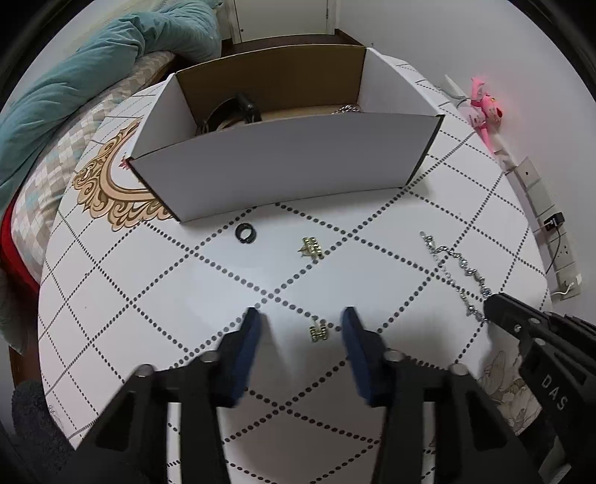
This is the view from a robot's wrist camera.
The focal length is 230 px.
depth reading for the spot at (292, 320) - 0.13 m.
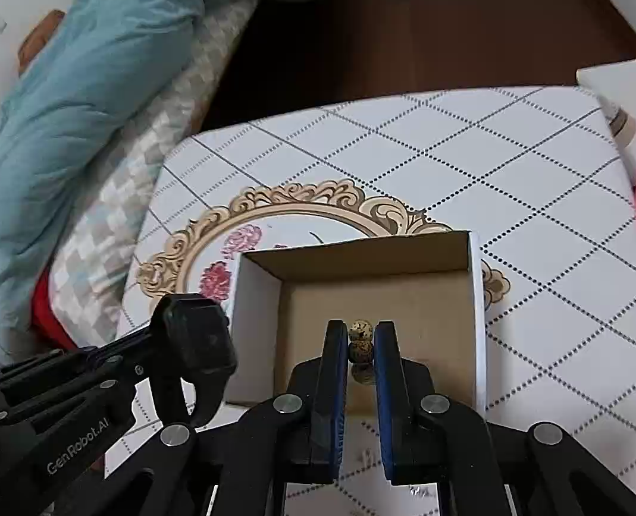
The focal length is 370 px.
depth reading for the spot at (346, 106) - 0.40 m.
